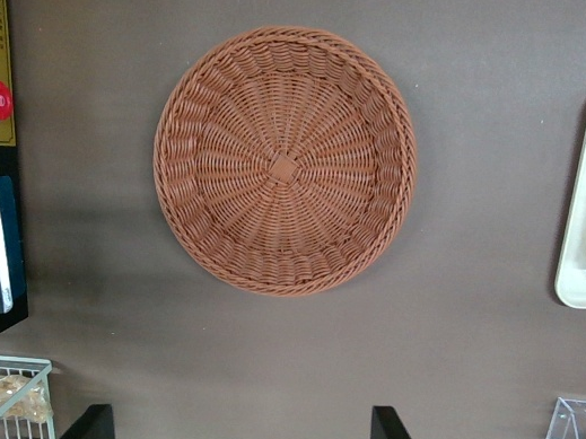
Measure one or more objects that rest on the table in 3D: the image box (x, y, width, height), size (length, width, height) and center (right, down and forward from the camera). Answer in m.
round brown wicker basket: [154, 27, 262, 269]; [0.284, 0.283, 0.060]; [-0.010, -0.058, 0.523] m

